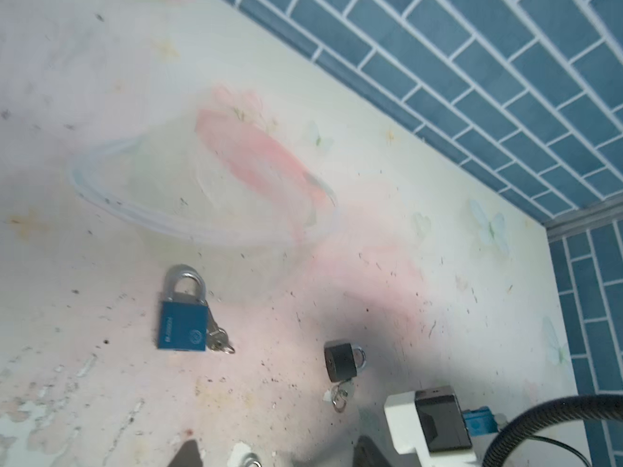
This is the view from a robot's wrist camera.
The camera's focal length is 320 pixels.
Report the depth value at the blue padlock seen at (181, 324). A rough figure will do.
Roughly 9 inches.
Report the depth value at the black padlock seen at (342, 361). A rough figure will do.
Roughly 12 inches.
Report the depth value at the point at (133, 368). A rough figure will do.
Roughly 9 inches.
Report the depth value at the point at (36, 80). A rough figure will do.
Roughly 10 inches.
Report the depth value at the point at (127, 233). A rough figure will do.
Roughly 10 inches.
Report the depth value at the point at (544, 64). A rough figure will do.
Roughly 20 inches.
